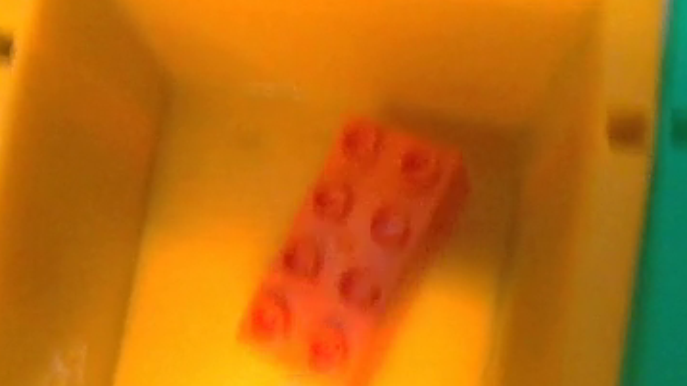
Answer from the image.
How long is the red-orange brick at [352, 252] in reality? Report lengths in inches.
Around 2.4 in.
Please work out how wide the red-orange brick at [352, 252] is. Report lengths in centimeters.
Around 3.3 cm.
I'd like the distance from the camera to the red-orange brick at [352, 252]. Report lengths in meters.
Around 0.179 m.
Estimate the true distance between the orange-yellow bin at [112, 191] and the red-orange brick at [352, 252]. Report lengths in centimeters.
Around 6.0 cm.
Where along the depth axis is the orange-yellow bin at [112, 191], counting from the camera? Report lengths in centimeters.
Around 18.3 cm.
